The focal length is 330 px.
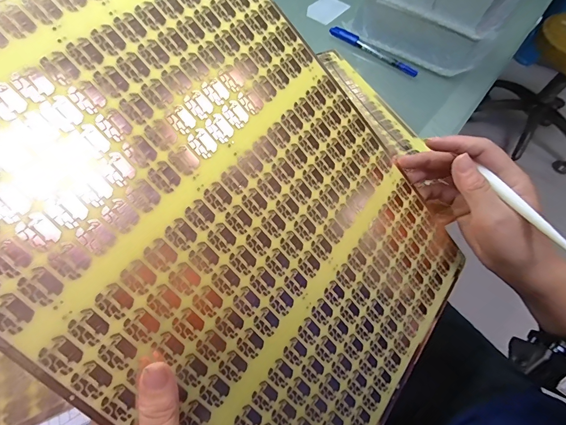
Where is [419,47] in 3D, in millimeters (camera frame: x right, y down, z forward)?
(176, -216, 430)

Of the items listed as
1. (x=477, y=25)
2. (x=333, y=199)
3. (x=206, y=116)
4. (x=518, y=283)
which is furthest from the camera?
(x=477, y=25)

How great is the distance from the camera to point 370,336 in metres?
0.274

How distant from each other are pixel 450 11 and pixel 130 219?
0.415 metres

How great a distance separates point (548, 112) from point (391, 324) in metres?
1.339

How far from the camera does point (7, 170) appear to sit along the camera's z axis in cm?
15.4

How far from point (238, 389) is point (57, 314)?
0.385ft

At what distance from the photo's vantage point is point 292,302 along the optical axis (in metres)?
0.236

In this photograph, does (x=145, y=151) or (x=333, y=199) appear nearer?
(x=145, y=151)

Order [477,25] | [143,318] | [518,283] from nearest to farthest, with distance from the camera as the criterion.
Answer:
[143,318] < [518,283] < [477,25]

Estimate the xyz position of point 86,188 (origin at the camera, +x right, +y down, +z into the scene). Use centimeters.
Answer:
(-11.0, -1.3, 17.2)

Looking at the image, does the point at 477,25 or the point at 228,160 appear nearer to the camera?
the point at 228,160

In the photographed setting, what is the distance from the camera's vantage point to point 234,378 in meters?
0.212

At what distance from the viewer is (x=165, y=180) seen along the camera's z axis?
194 millimetres

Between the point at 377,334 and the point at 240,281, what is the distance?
0.131 meters

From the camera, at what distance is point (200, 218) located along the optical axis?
0.205 metres

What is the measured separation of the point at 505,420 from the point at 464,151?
28.8 centimetres

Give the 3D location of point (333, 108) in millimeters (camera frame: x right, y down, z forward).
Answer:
(40, -87, 270)

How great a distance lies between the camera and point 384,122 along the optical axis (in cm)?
39.4

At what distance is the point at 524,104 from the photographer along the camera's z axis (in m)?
1.277

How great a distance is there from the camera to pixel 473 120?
4.652ft

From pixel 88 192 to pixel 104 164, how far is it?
0.060 ft
